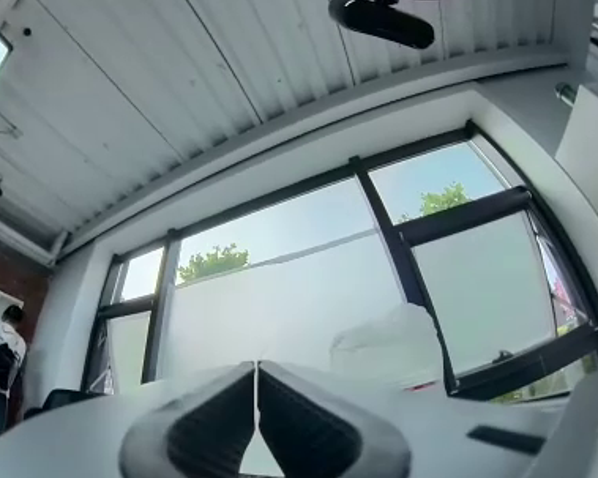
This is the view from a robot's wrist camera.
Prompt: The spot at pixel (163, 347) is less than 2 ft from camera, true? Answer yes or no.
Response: No.

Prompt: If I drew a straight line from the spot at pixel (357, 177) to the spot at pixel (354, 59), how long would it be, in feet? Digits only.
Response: 2.6

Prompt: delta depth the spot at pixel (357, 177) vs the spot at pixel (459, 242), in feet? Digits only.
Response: 1.1

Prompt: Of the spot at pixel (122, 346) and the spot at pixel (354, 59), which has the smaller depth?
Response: spot at pixel (354, 59)

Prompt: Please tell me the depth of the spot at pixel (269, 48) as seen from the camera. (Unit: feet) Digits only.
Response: 4.0

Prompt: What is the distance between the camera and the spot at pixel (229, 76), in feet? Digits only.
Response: 4.3

